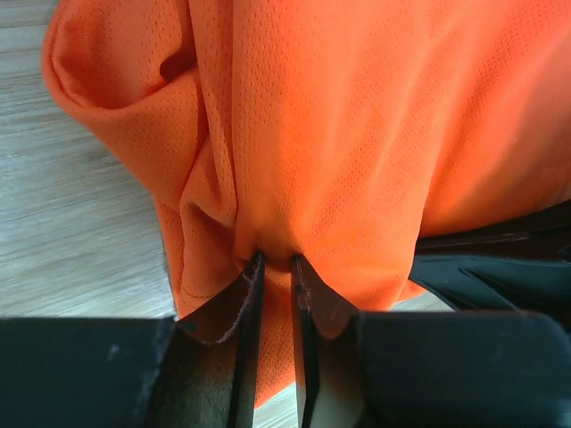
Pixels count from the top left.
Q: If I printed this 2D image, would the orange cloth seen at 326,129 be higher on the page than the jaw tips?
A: Yes.
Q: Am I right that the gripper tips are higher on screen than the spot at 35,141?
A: No.
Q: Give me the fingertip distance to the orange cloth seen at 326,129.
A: 6.0 cm.
